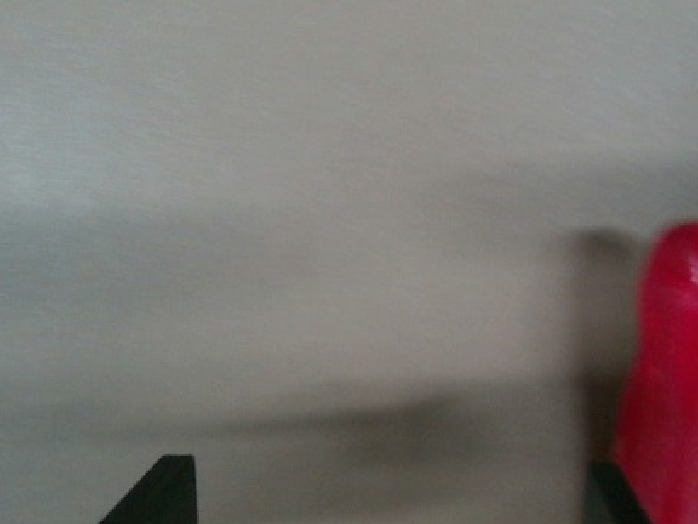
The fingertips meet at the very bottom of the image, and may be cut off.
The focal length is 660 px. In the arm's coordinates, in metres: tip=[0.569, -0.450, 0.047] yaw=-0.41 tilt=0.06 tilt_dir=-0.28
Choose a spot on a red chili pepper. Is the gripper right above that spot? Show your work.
Red chili pepper: at (697, 380)
Going straight down, the gripper lands at: (391, 425)
Error right in the picture ≈ 0.085 m
Error up in the picture ≈ 0.024 m
Picture right, in the arm's axes = (cos(yaw), sin(yaw)) = (cos(-0.41), sin(-0.41)) = (0.917, -0.399)
Picture up, in the arm's axes = (-sin(yaw), cos(yaw)) = (0.399, 0.917)
Move = error right * picture right + error up * picture up = 0.085 * (0.917, -0.399) + 0.024 * (0.399, 0.917) = (0.088, -0.012) m
Target = tip + move = (0.569, -0.450) + (0.088, -0.012) = (0.657, -0.462) m
Distance to move = sqrt(0.088^2 + (-0.012)^2) = 0.089 m
Lined up (within 0.02 m)? 0.089 >= 0.02, so no
